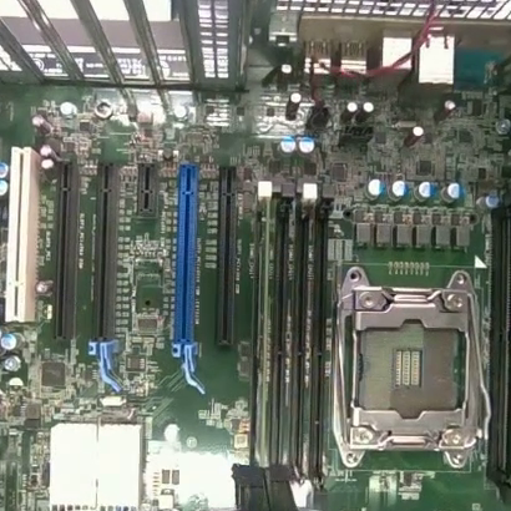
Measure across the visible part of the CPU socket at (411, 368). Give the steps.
Actual size: about 8.3 cm
Opposite edges: (411, 288), (411, 450)
Size in the image = 450 - 288 = 162 px
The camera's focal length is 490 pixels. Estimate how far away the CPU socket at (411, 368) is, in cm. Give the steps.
Distance from the camera = focal length * actual size / size in the image = 490 * 8.3 / 162 = 25.1 cm
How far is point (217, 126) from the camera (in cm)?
25.6
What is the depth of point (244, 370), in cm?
25.2
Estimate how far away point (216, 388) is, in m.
0.252
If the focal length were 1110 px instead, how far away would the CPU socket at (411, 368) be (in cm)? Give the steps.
Distance from the camera = focal length * actual size / size in the image = 1110 * 8.3 / 162 = 56.9 cm
